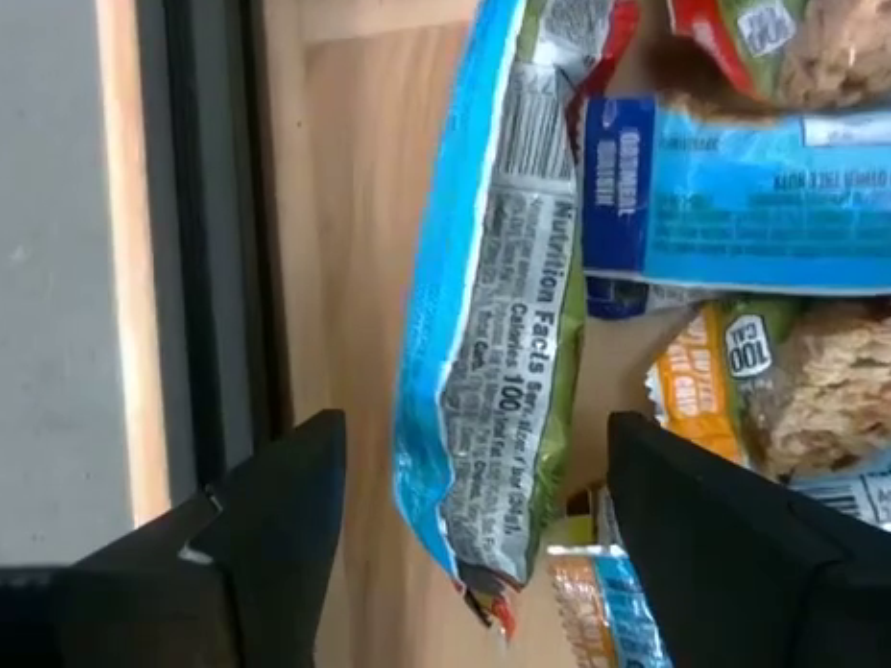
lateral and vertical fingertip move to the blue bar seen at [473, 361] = Left: 0.0in, up: 0.6in.
